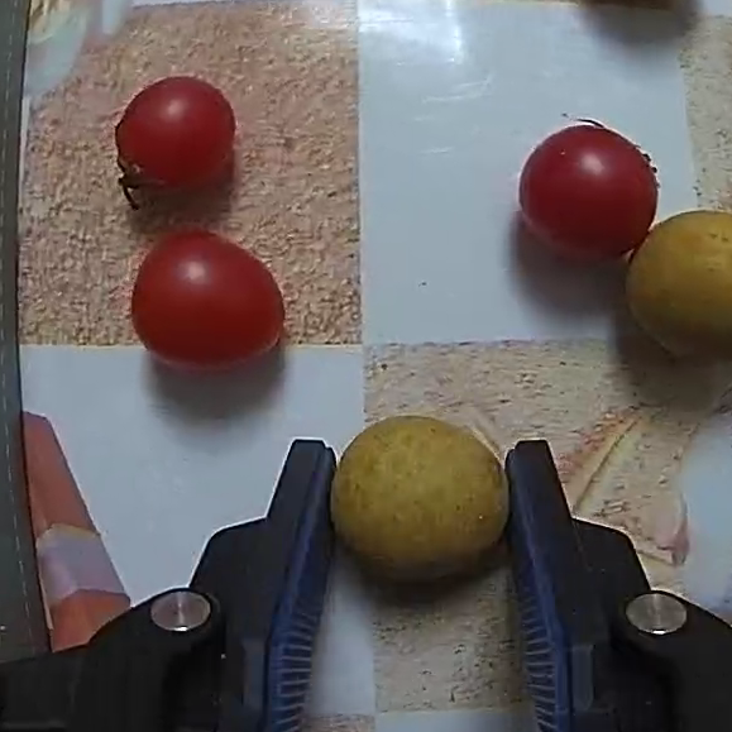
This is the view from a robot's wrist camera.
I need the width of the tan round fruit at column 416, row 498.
roughly 25mm
